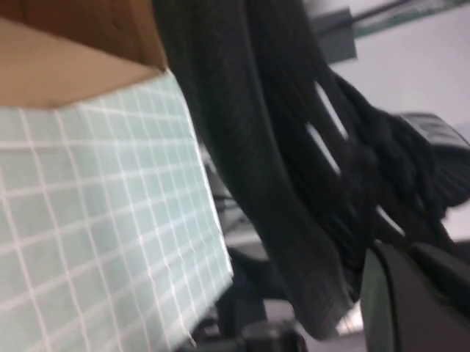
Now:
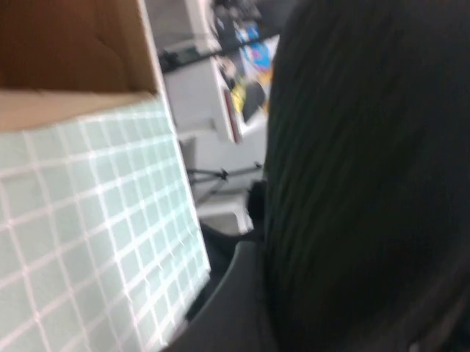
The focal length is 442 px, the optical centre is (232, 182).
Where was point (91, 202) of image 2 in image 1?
[116, 185]
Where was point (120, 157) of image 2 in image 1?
[142, 150]
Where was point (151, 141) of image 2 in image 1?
[172, 142]
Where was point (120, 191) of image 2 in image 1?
[143, 181]
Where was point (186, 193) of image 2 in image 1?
[208, 196]
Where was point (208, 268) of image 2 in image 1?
[231, 273]
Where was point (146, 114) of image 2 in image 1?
[167, 117]
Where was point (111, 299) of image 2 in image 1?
[136, 276]
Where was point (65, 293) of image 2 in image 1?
[93, 260]
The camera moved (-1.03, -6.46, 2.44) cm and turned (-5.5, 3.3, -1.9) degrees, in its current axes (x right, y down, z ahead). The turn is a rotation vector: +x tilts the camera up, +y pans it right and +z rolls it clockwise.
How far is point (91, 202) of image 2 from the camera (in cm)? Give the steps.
Same point in image 1: (116, 185)
Lens distortion: small
With the camera's turn undone = (116, 185) rotated by (5.5, -3.3, 1.9) degrees = (88, 138)
Parallax in y = 138 - 202 = -64 px
Pixels from centre = 138 - 182 = -44 px
Depth = (focal length * move down - pixels from centre * move ahead) / parallax = (442 * (-6.46) - (-44) * 2.44) / (-64) = (-2855.32 - (-107.36)) / (-64) = -2747.96 / (-64) = 42.9 cm
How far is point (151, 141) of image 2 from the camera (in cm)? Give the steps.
Same point in image 1: (172, 142)
Lens distortion: small
With the camera's turn undone = (172, 142) rotated by (5.5, -3.3, 1.9) degrees = (147, 96)
Parallax in y = 96 - 141 = -45 px
Pixels from centre = 96 - 182 = -86 px
Depth = (focal length * move down - pixels from centre * move ahead) / parallax = (442 * (-6.46) - (-86) * 2.44) / (-45) = (-2855.32 - (-209.84)) / (-45) = -2645.48 / (-45) = 58.8 cm
